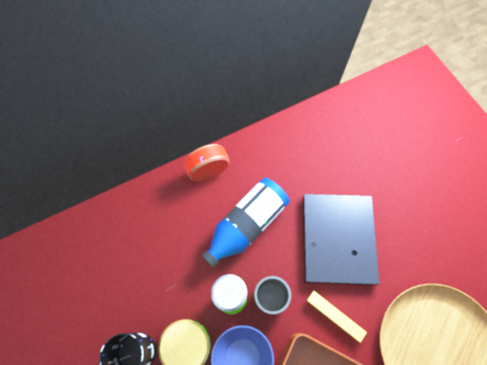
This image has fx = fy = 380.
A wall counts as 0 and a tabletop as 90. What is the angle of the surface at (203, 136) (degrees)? 0°.
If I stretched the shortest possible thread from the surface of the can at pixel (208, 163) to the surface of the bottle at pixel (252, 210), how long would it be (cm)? 6.9 centimetres.
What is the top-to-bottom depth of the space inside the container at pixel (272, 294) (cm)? 4.8 centimetres.
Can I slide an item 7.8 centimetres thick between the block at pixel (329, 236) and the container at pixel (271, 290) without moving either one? No.
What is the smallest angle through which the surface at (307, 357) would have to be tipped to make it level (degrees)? 0°.
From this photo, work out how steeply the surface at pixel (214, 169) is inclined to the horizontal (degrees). 90°.
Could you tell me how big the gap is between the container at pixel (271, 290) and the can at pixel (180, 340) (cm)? 9.7 centimetres.
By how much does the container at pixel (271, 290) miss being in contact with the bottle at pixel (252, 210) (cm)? 6.0 centimetres.
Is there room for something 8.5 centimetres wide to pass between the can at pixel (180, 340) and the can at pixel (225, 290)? No.
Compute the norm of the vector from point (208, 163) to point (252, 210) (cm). 11.8 centimetres.
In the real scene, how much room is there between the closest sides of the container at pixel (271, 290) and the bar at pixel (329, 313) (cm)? 3.3 centimetres.
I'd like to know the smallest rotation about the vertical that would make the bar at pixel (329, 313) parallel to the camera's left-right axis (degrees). 39°.
